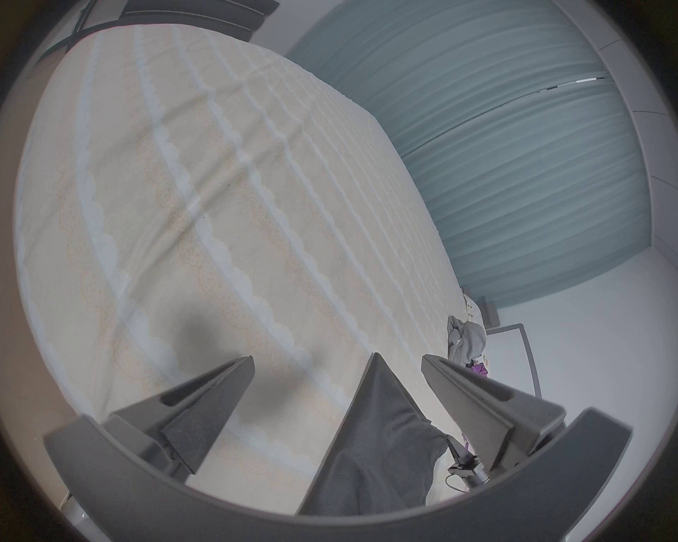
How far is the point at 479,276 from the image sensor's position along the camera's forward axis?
4.823 feet

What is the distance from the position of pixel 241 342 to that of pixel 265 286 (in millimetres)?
50

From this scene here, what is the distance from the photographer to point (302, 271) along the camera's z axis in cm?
18.4

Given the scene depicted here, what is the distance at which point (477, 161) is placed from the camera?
1.037 metres

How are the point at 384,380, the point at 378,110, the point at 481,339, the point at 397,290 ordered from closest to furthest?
the point at 384,380, the point at 397,290, the point at 481,339, the point at 378,110

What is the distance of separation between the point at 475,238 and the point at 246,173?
1730 mm

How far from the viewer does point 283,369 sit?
0.136 metres

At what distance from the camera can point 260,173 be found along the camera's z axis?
0.579ft

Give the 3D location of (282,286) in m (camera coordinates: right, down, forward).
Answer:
(-0.051, 0.013, 0.162)

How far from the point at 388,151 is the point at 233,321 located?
0.989 metres

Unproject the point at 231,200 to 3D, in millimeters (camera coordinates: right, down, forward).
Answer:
(-96, -64, 144)

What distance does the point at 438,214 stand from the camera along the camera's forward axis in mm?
1391

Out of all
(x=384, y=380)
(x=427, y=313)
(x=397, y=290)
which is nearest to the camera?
(x=384, y=380)

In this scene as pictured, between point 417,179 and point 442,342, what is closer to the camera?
point 442,342

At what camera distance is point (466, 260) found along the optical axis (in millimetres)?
1459

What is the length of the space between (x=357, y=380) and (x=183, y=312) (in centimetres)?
18.6

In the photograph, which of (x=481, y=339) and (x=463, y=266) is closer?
(x=481, y=339)

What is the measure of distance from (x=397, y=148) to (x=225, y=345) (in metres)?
1.663

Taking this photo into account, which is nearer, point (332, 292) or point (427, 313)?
point (332, 292)

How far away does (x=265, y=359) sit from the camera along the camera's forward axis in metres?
0.129

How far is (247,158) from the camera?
16.7cm

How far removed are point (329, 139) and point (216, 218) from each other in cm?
31.5

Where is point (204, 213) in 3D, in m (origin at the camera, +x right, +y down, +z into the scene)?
(-0.107, -0.047, 0.123)
